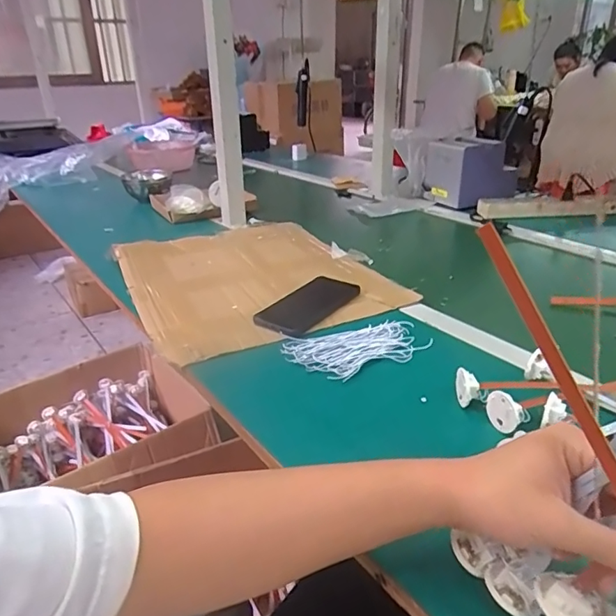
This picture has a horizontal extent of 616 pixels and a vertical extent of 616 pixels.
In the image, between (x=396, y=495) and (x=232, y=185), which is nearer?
(x=396, y=495)

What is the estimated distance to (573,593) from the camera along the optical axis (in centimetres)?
30.0

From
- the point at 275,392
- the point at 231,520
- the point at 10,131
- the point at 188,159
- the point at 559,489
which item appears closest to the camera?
the point at 559,489

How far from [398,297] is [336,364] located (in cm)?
20.7

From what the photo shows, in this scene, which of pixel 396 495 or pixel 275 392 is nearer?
pixel 396 495

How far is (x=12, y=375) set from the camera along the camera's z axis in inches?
88.00

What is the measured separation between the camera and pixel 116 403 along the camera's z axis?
5.140 feet

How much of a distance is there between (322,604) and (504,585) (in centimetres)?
36.2

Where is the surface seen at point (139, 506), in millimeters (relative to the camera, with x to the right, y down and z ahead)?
(-107, 127, 325)

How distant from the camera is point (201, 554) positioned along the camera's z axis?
1.049 ft

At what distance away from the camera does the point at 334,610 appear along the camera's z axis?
620 millimetres

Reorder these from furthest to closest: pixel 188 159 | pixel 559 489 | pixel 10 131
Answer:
pixel 10 131
pixel 188 159
pixel 559 489

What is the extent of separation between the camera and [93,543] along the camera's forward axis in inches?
11.65

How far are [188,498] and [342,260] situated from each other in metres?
0.65

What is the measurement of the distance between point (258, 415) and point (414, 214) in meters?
0.85

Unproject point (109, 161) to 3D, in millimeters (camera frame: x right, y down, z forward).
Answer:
(-752, -556, 1929)

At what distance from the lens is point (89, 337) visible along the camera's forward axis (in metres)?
2.50

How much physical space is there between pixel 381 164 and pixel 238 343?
883mm

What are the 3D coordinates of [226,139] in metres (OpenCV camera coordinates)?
(-0.165, -0.341, 1.025)

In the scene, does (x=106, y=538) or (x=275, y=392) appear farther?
(x=275, y=392)

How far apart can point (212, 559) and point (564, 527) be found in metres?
0.21

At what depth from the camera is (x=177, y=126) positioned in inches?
92.91

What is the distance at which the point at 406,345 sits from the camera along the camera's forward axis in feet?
2.08
